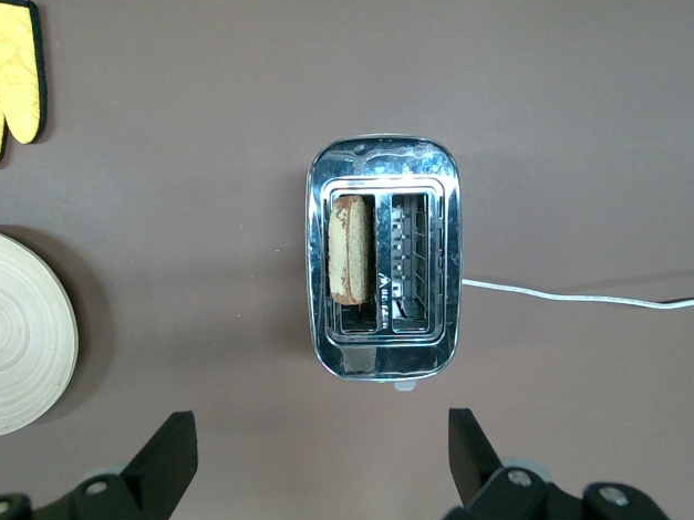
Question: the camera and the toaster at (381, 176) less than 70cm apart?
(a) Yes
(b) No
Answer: (a) Yes

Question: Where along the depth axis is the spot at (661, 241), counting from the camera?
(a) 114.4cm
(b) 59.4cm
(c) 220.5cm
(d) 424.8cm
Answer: (b) 59.4cm

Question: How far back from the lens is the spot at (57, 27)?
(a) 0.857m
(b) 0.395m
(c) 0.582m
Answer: (c) 0.582m

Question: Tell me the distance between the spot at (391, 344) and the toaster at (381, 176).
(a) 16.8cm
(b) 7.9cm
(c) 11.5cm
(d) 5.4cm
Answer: (a) 16.8cm

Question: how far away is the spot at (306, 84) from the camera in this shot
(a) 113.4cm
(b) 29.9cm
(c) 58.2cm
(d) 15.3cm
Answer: (c) 58.2cm

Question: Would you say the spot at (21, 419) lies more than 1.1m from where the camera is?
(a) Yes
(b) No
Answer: (b) No

